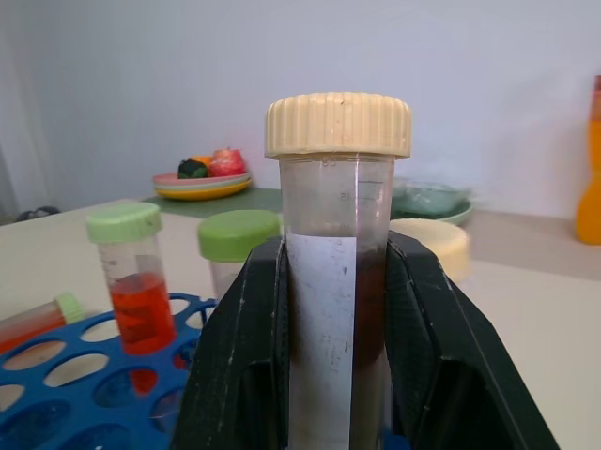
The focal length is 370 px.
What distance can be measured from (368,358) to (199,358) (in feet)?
0.129

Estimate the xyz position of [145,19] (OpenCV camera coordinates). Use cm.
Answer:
(-33.6, -46.2, 82.5)

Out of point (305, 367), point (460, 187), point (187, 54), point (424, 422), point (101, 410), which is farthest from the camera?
point (187, 54)

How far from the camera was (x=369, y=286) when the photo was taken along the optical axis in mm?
80

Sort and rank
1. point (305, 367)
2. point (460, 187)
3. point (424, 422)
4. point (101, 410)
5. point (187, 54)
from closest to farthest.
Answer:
point (424, 422)
point (305, 367)
point (101, 410)
point (460, 187)
point (187, 54)

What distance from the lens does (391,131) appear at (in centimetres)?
7.6

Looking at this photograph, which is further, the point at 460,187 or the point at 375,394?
the point at 460,187

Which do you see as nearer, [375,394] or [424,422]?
[424,422]

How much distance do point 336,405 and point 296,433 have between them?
0.53 inches

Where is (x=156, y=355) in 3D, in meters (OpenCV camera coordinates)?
(-0.071, 0.068, 0.190)

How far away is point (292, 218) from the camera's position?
8.2 centimetres

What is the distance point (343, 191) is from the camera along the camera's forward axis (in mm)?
76

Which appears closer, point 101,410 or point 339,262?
point 339,262

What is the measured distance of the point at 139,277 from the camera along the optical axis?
0.615ft

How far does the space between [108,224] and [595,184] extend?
0.478 metres

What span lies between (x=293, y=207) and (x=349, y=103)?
0.025m

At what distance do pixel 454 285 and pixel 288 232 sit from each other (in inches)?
1.41

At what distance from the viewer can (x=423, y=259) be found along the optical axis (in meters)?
0.077

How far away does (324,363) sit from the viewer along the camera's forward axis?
8.1 centimetres

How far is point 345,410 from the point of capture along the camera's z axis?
0.083 metres

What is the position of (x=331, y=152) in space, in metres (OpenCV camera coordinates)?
(0.007, -0.014, 0.073)

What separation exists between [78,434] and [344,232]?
5.33 inches

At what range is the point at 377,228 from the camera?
0.262 ft
